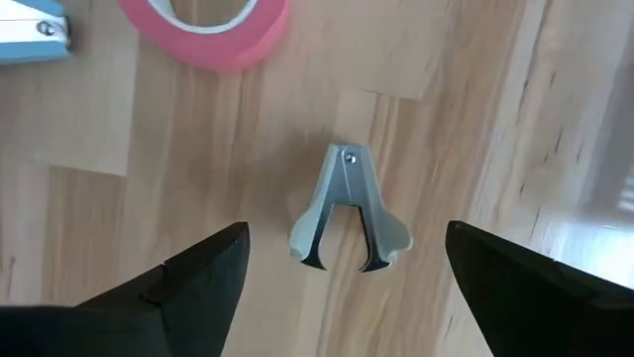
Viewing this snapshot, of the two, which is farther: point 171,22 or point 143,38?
point 143,38

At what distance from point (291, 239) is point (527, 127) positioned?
0.131 meters

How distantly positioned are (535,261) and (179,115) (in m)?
0.142

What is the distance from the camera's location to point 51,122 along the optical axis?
0.139 meters

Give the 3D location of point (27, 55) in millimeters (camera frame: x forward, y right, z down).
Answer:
(122, -114, -48)

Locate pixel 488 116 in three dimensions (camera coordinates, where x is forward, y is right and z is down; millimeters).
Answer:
(158, 83, -31)

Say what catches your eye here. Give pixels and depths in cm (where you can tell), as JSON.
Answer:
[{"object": "pink tape roll", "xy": [203, 24]}, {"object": "silver stapler remover", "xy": [348, 186], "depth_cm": 13.9}]

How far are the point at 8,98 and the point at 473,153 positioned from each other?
21.3 centimetres

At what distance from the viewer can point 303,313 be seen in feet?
0.546

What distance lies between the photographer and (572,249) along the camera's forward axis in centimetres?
17.6

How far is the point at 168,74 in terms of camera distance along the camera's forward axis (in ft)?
0.461

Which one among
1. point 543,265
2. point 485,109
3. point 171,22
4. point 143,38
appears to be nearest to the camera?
point 543,265

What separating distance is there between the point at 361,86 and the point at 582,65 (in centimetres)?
11.4

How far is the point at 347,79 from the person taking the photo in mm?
148

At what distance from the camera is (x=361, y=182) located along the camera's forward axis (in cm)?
14.0

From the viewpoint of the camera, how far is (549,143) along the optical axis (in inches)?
6.45

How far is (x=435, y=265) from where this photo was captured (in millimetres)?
169

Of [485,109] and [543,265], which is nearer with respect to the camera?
[543,265]
